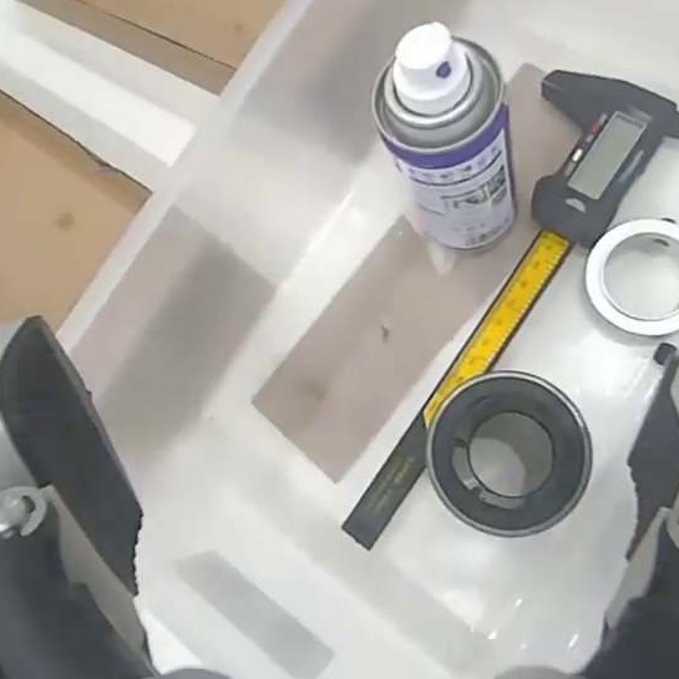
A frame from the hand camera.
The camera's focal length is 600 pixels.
Planning a pinch grasp on the spray can: how wide is it? -> 4.0 cm
